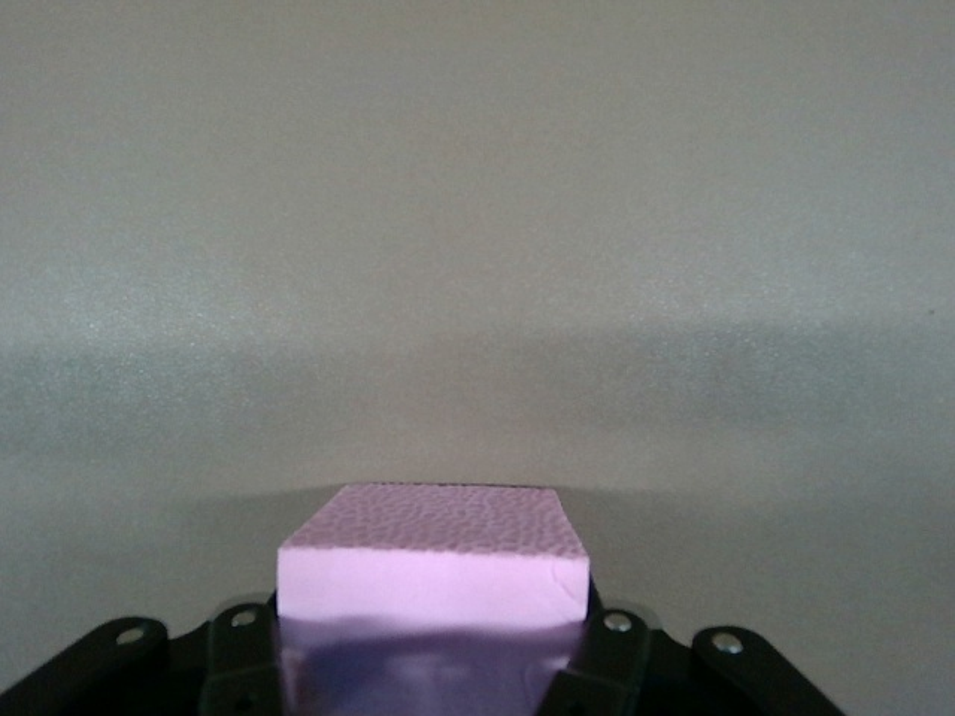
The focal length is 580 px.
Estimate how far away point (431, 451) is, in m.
0.168
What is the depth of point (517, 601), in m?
0.109
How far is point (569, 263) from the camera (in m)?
0.168
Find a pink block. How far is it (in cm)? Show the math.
Location: (433, 560)
Opposite edges: (278, 558), (588, 558)
Apparent span = 588 - 278 = 310 px
Physical span ~ 6.0 cm
Distance = focal length * physical span / apparent span = 580 * 6.0 / 310 = 11.2 cm
